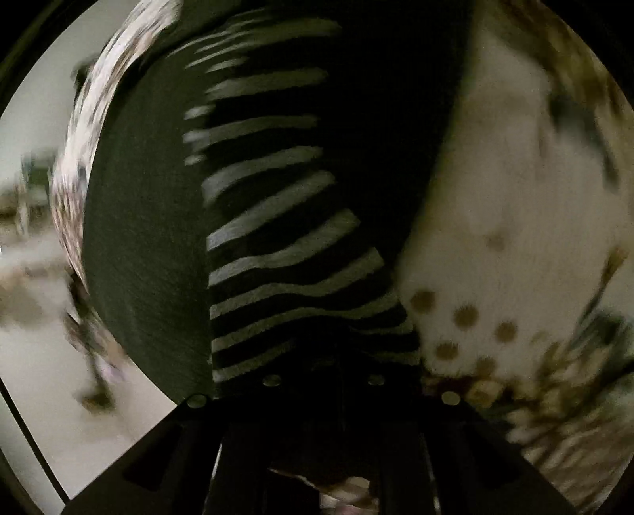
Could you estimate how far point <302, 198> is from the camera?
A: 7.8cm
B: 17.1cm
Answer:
A
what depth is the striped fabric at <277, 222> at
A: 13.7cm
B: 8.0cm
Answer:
B
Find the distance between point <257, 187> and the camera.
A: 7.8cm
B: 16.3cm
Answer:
A
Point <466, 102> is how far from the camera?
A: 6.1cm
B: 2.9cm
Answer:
A
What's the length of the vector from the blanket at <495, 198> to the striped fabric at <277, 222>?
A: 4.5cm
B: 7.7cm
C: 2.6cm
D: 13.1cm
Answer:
B
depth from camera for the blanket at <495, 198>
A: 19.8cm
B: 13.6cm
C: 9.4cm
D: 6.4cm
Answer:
D
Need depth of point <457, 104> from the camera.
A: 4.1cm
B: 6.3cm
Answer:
B
